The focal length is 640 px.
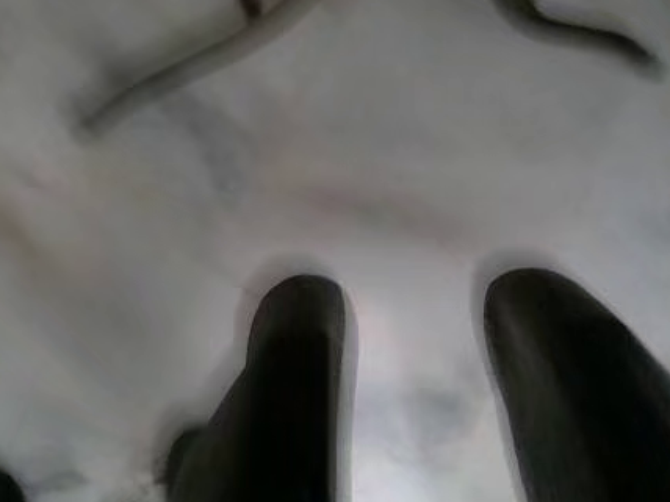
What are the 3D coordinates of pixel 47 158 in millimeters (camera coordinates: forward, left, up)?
(670, 304, 98)

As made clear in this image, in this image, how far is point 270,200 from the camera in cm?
67.4

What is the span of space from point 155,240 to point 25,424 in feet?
0.738

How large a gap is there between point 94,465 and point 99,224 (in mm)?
245

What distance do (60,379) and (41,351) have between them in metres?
0.034

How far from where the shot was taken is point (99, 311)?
0.647 meters

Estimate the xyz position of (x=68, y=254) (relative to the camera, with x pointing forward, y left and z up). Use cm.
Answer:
(65.0, 27.4, -0.3)

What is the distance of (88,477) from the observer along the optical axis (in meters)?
0.635

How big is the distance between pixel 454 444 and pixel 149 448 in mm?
311

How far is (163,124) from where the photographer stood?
680mm

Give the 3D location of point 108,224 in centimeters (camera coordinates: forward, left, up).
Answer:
(66.0, 23.6, 2.8)

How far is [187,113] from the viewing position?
68.0cm

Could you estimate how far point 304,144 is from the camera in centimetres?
67.9

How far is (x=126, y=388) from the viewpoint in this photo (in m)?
0.643

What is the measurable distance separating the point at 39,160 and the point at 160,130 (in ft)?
0.427

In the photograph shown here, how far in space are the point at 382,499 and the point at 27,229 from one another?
0.458 meters

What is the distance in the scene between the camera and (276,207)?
0.675m

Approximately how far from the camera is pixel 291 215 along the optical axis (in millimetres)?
676
